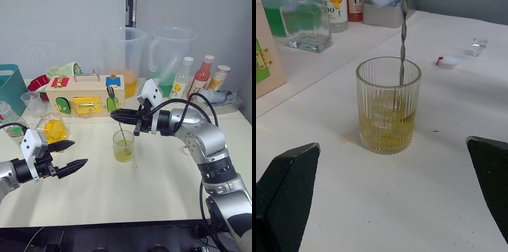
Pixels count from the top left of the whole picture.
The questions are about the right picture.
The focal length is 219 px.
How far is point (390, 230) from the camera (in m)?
0.19
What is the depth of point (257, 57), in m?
0.32
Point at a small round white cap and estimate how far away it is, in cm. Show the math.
Position in the image: (447, 61)
Opposite edges: (436, 62), (457, 62)
Span in the image = 457 − 436 = 21 px
Real span ≈ 3.9 cm
Distance from the camera = focal length × real span / span in the image = 219 × 3.9 / 21 = 40.7 cm
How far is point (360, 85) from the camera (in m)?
0.22
